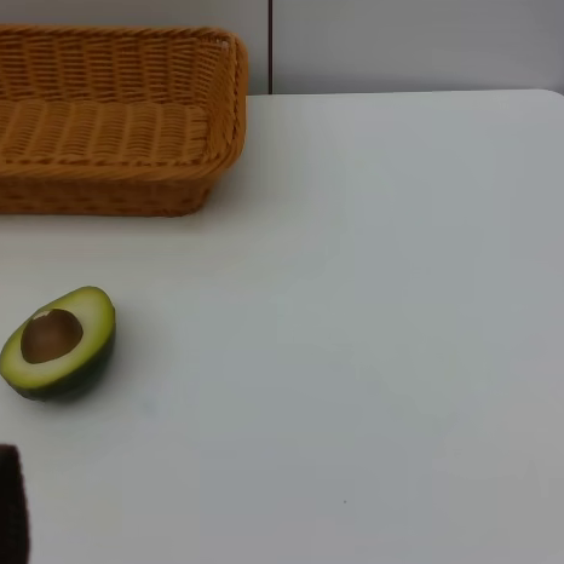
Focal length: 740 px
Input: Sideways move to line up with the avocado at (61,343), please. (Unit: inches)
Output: Left: 4.7in
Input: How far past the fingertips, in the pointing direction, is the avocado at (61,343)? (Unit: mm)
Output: Around 287mm
